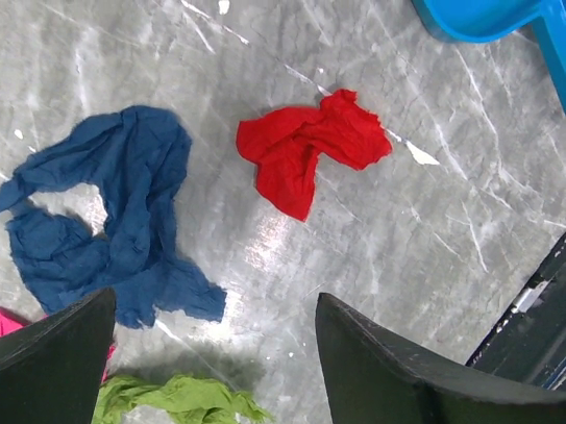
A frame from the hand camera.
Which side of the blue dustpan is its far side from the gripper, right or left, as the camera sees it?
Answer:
right
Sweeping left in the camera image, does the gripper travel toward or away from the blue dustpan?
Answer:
away from
